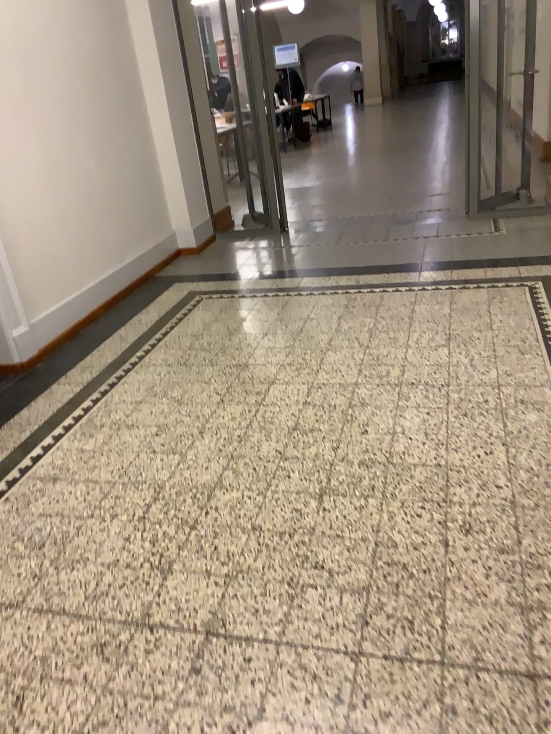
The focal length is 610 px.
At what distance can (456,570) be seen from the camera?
5.58 feet

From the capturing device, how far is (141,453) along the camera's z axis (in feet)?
8.15

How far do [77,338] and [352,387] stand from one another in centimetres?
190

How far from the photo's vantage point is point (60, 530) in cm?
209

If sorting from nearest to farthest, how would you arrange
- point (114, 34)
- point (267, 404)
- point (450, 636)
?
point (450, 636) < point (267, 404) < point (114, 34)

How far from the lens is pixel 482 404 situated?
2.48 meters

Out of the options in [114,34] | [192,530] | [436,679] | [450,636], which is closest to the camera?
[436,679]

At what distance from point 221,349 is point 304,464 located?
1208 mm

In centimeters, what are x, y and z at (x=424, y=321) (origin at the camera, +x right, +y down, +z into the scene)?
(82, -21, 334)

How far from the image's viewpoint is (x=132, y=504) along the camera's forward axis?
7.13 ft

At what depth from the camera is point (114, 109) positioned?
4.46 m

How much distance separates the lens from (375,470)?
217 centimetres

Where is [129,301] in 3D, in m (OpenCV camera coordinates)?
(-1.03, -0.41, 4.32)

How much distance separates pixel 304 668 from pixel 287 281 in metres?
3.10

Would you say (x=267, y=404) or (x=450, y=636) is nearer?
(x=450, y=636)

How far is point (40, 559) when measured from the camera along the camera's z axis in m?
1.98

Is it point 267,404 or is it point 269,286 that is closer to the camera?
point 267,404

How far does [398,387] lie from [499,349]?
0.59 meters

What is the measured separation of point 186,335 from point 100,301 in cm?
98

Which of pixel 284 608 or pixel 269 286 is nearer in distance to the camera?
pixel 284 608

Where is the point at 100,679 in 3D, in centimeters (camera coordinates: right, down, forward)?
(-43, 80, 152)

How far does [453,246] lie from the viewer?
4434 mm

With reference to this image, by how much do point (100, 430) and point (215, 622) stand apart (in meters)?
1.27
